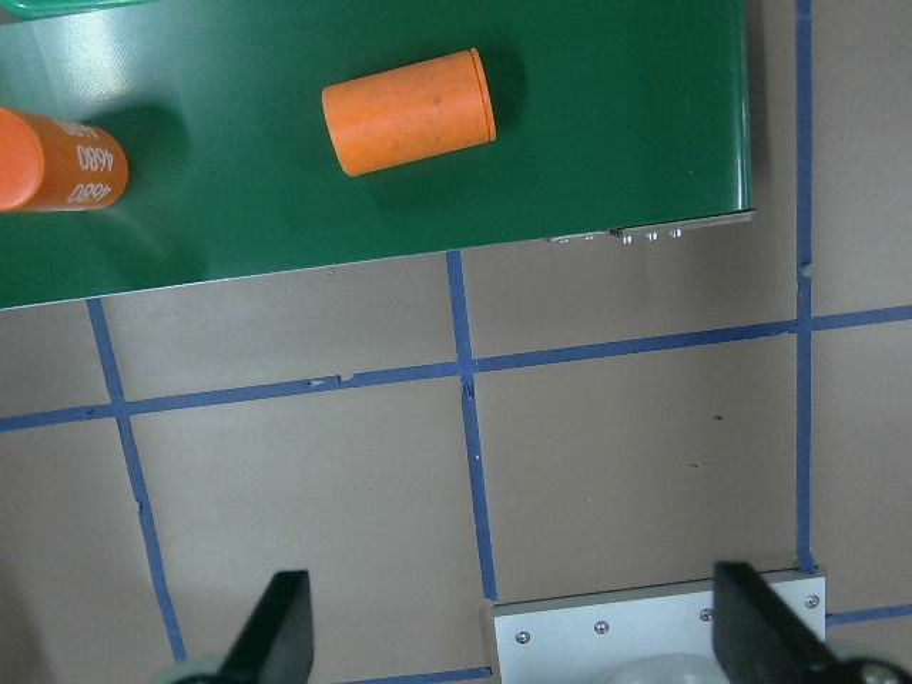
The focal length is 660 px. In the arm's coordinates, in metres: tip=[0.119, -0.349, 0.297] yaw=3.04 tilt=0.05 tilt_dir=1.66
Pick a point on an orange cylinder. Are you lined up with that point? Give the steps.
Orange cylinder: at (422, 110)
Going straight down, the gripper lands at: (472, 353)
Error right in the image ≈ -0.026 m
Error up in the image ≈ 0.143 m
Image right, in the arm's axes = (cos(yaw), sin(yaw)) = (cos(3.04), sin(3.04)) = (-0.995, 0.101)
Image up, in the arm's axes = (-sin(yaw), cos(yaw)) = (-0.101, -0.995)
Move = error right × image right + error up × image up = -0.026 × (-0.995, 0.101) + 0.143 × (-0.101, -0.995) = (0.011, -0.145) m
Target = tip + move = (0.119, -0.349) + (0.011, -0.145) = (0.130, -0.494) m
Distance to move = √(0.011² + (-0.145)²) = 0.145 m
Lined up (within 0.02 m)? 0.145 ≥ 0.02, so no
